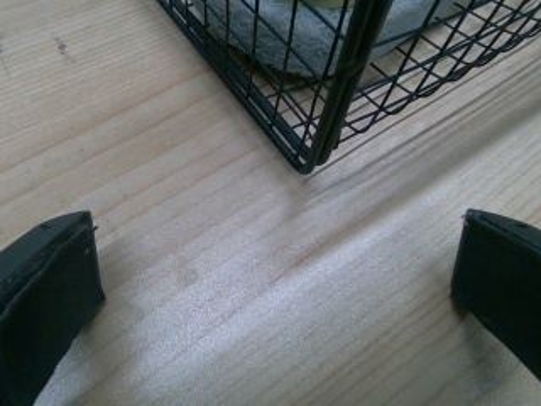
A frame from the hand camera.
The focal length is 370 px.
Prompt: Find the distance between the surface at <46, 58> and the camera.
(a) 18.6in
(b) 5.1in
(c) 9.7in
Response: b

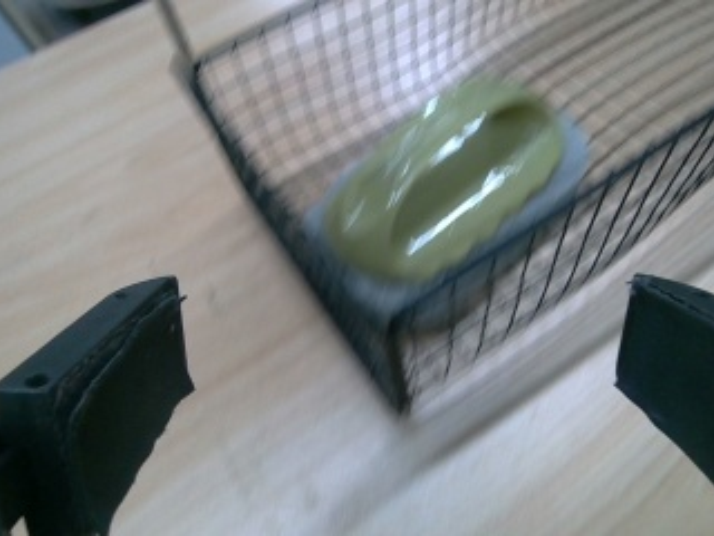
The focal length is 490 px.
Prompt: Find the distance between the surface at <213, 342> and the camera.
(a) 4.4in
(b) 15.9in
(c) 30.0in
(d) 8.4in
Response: d

